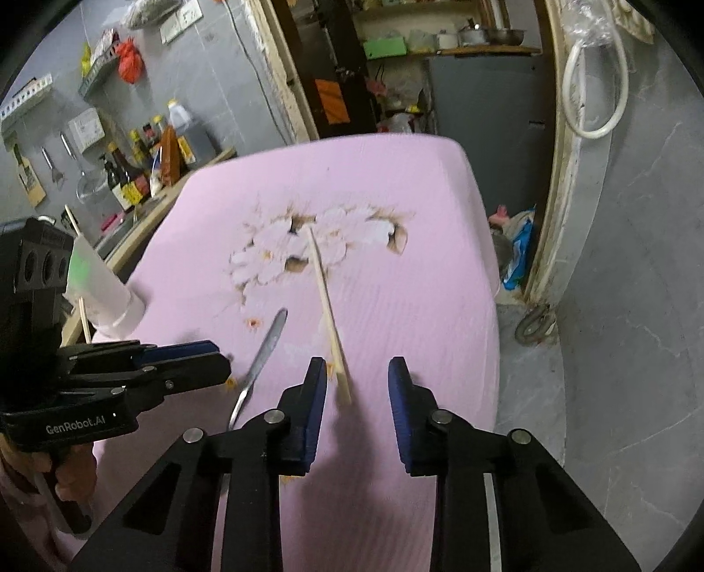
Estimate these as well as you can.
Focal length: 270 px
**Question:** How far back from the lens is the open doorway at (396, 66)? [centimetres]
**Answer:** 131.3 centimeters.

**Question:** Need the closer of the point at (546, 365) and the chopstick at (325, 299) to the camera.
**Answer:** The chopstick at (325, 299).

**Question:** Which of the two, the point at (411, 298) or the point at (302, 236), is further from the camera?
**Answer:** The point at (302, 236).

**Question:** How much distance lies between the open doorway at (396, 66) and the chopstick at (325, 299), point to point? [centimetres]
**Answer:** 194.7 centimeters.

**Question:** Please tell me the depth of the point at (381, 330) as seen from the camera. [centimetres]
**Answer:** 16.2 centimeters.

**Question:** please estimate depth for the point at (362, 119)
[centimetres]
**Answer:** 122.8 centimeters.

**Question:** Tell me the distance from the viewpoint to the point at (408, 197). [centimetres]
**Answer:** 25.1 centimeters.

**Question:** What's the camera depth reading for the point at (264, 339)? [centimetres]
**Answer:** 17.8 centimeters.

